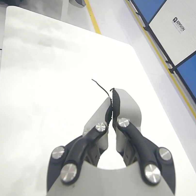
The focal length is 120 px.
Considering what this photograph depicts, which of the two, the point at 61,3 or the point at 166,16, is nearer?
the point at 61,3

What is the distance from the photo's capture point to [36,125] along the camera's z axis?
274 mm

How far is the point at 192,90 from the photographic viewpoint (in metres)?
1.79

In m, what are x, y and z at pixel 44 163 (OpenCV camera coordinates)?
(-0.109, 0.138, 0.245)

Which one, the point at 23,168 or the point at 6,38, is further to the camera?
the point at 6,38

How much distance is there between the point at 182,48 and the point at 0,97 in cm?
269.2

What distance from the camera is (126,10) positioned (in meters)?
2.63

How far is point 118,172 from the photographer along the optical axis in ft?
0.19

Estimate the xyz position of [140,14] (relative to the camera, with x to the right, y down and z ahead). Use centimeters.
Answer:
(115.3, -223.0, 275.5)

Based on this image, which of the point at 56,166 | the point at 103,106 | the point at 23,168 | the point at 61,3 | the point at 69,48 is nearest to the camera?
the point at 56,166

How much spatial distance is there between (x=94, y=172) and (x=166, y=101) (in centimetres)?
186.4

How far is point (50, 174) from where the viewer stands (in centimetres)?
6.5

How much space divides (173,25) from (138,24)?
0.79 meters

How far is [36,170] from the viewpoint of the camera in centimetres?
23.6

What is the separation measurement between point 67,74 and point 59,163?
336mm

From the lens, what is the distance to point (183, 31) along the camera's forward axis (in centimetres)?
187.9

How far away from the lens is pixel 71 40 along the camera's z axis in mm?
457

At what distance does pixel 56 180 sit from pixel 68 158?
0.036 feet

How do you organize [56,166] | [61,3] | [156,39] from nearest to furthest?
[56,166] < [61,3] < [156,39]

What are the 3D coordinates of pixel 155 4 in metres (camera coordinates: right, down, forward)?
(1.350, -2.171, 2.345)

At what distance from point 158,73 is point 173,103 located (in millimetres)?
605

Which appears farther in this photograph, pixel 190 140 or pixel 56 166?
pixel 190 140

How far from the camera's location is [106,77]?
44.0 cm
